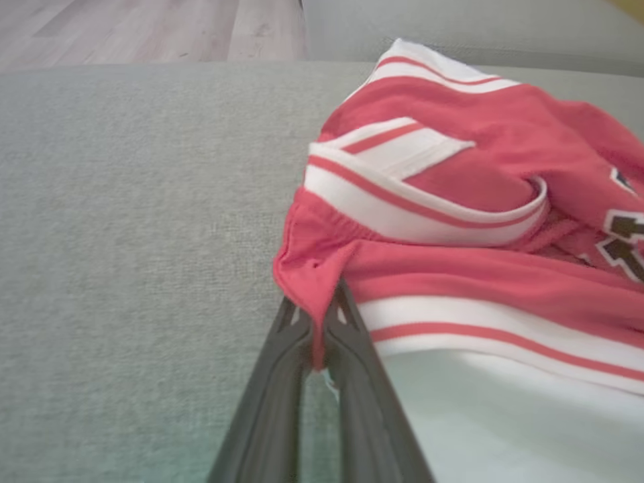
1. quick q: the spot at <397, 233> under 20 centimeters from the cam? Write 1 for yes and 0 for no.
1
